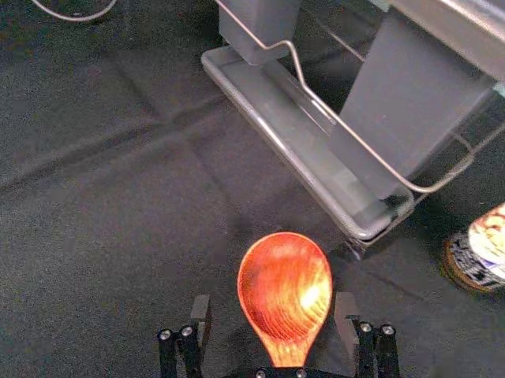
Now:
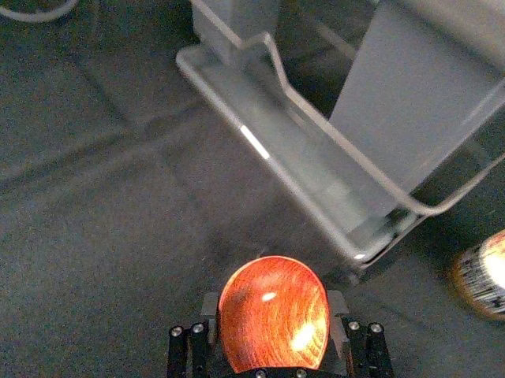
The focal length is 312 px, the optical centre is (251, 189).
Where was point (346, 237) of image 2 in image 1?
[351, 218]
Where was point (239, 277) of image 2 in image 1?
[259, 247]
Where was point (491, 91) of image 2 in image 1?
[471, 91]
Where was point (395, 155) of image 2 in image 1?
[396, 144]
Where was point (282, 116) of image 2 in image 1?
[296, 111]
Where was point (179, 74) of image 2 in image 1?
[203, 72]
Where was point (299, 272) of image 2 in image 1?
[307, 247]
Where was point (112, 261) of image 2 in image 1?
[146, 232]
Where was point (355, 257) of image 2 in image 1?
[358, 235]
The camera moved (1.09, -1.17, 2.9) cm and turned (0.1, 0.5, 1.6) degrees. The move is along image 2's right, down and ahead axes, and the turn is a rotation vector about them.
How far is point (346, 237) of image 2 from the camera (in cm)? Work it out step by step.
Same point in image 1: (351, 218)
Lens distortion: small
With the camera's turn undone = (351, 218) rotated by (-0.1, -0.5, -1.6) degrees = (349, 216)
Shift in y = 216 - 237 = -21 px
Pixels from centre = 216 - 189 = 27 px
Depth = (focal length · move down - pixels from centre · move ahead) / shift = (312 · (-1.17) - 27 · 2.9) / (-21) = (-365.04 - 78.3) / (-21) = -443.34 / (-21) = 21.1 cm
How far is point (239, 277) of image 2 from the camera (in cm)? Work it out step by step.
Same point in image 1: (259, 247)
Lens distortion: small
With the camera's turn undone = (259, 247) rotated by (-0.1, -0.5, -1.6) degrees = (258, 247)
Shift in y = 247 - 277 = -30 px
Pixels from centre = 247 - 189 = 58 px
Depth = (focal length · move down - pixels from centre · move ahead) / shift = (312 · (-1.17) - 58 · 2.9) / (-30) = (-365.04 - 168.2) / (-30) = -533.24 / (-30) = 17.8 cm
